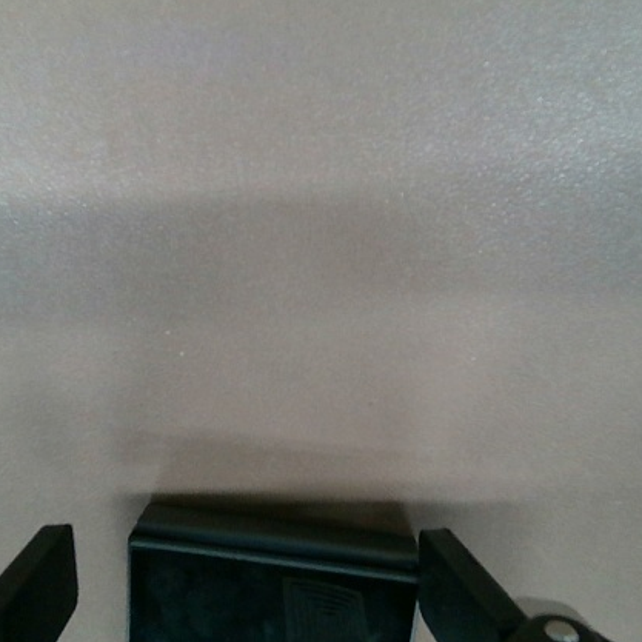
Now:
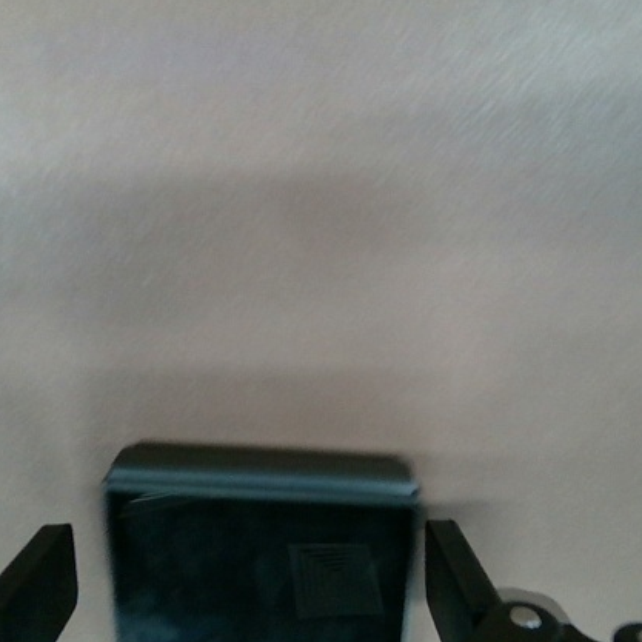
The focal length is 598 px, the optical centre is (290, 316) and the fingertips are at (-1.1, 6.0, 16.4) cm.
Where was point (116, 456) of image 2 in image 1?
[141, 503]
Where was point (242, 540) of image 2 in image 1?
[252, 603]
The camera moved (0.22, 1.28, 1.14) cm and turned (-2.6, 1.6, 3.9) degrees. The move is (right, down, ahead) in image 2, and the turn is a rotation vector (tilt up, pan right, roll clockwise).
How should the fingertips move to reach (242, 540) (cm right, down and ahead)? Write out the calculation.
In image 1: (252, 603)
Lens distortion: small
Without the rotation = (252, 603) rotated by (2.6, -1.6, -3.9) degrees = (255, 573)
Shift in y = 573 − 540 = 33 px
Pixels from centre = 573 − 316 = 257 px
Depth = (focal length × move down − pixels from centre × move ahead) ÷ shift = (598 × 1.28 − 257 × 1.14) ÷ 33 = (765.44 − 292.98) ÷ 33 = 472.46 ÷ 33 = 14.3 cm
Right of the camera = (x − centre x) × depth ÷ focal length = (242 − 290) × 14.3 ÷ 598 = -1.1 cm
Down from the camera = (y − centre y) × depth ÷ focal length = (540 − 316) × 14.3 ÷ 598 = 5.4 cm
From the fingertips = (right, down, depth) − fingertips = (-1.1, 5.4, 14.3) − (-1.1, 6.0, 16.4) = (0.0, -0.6, -2.1) cm
Between the fingers? yes
